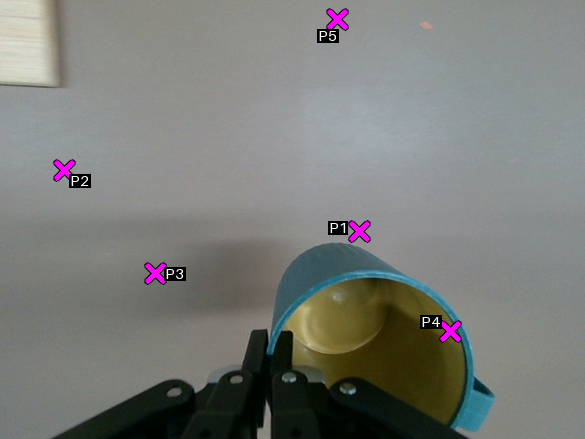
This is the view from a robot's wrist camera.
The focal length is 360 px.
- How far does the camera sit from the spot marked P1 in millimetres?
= 433
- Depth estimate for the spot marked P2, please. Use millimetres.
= 397
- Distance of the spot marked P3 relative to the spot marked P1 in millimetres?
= 250
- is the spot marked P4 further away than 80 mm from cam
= Yes
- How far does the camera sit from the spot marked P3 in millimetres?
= 421
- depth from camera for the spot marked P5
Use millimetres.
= 398
